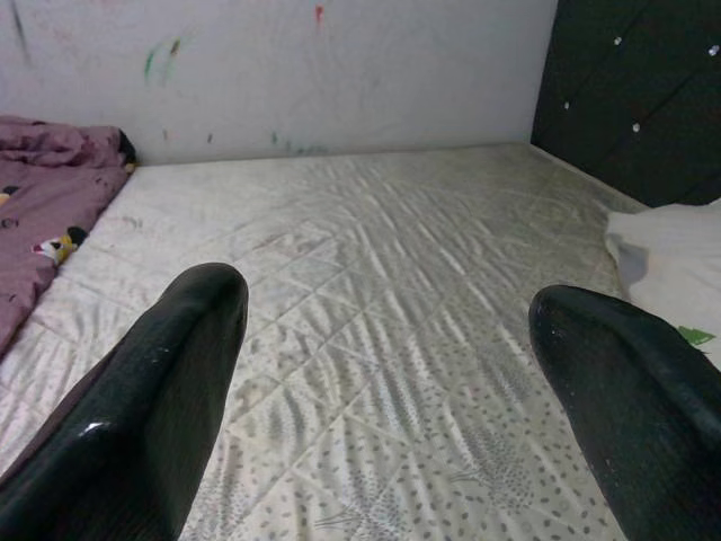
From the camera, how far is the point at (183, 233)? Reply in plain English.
From the viewpoint of this photo, the point at (183, 233) is 36.3 in away.
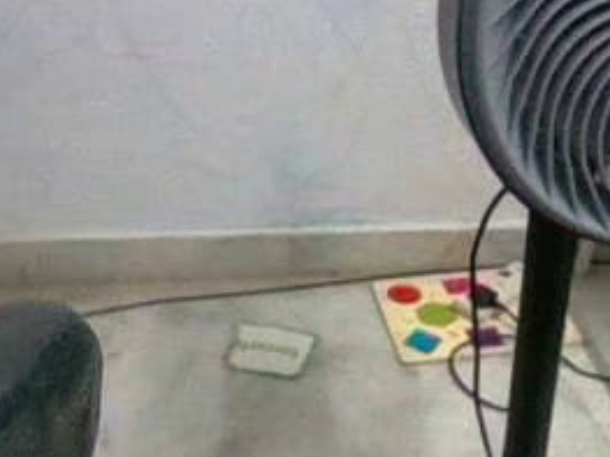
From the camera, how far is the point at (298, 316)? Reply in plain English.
From the viewpoint of this photo, the point at (298, 316) is 53.8 in away.
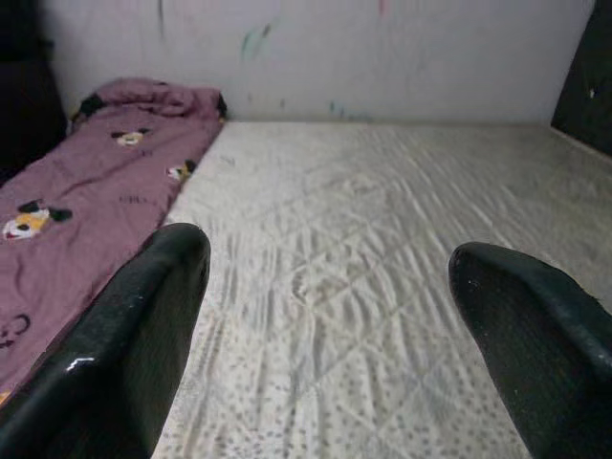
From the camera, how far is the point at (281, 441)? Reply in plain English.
From the viewpoint of this photo, the point at (281, 441) is 17.1 in away.
